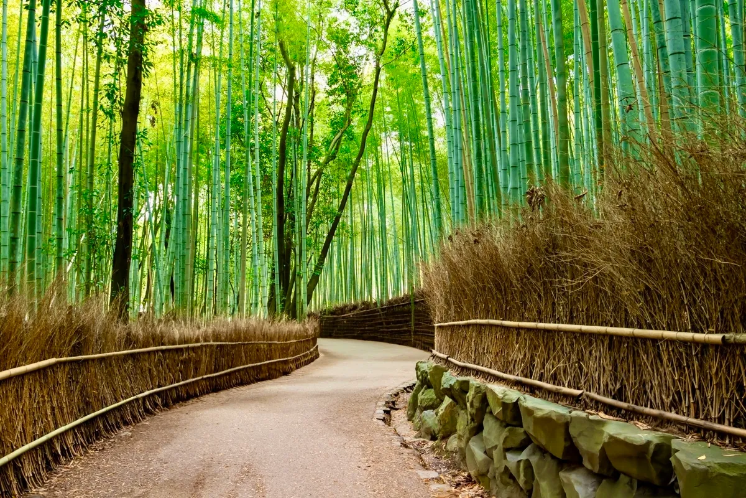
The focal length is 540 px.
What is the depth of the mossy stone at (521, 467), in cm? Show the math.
Edges: (530, 444), (530, 492)
Actual size ~ 20.2 cm
Size in the image = 492 - 444 = 48 px
Distance from the camera = focal length * actual size / size in the image = 540 * 20.2 / 48 = 227.2 cm
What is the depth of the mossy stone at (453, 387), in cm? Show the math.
Edges: (444, 372), (465, 408)
Actual size ~ 26.3 cm
Size in the image = sqrt((465 - 444)**2 + (408 - 372)**2) = 42 px
Distance from the camera = focal length * actual size / size in the image = 540 * 26.3 / 42 = 338.1 cm
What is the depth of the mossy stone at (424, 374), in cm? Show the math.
Edges: (423, 360), (421, 388)
Actual size ~ 23.2 cm
Size in the image = sqrt((423 - 421)**2 + (388 - 360)**2) = 28 px
Distance from the camera = focal length * actual size / size in the image = 540 * 23.2 / 28 = 447.4 cm
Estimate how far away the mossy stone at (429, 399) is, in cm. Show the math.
Edges: (426, 387), (426, 409)
Actual size ~ 17.5 cm
Size in the image = 409 - 387 = 22 px
Distance from the camera = focal length * actual size / size in the image = 540 * 17.5 / 22 = 429.5 cm
